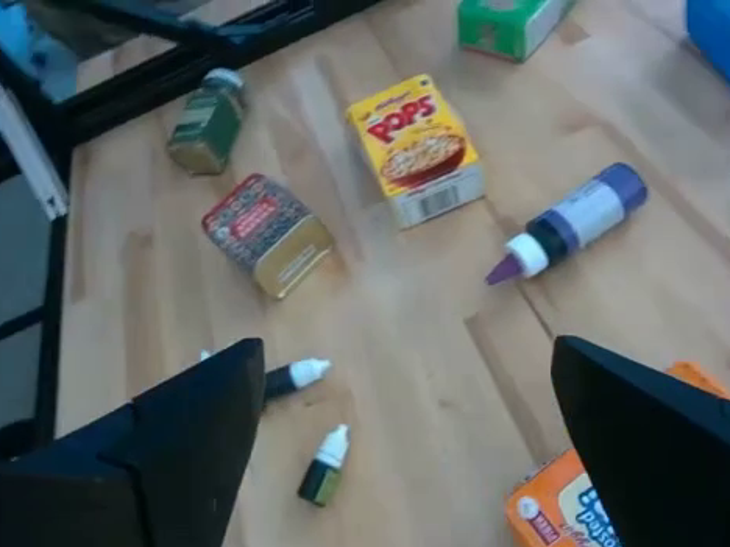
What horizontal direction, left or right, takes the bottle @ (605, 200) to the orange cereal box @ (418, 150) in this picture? left
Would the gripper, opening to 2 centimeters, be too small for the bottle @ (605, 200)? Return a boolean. true
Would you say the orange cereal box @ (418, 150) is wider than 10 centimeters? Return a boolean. false
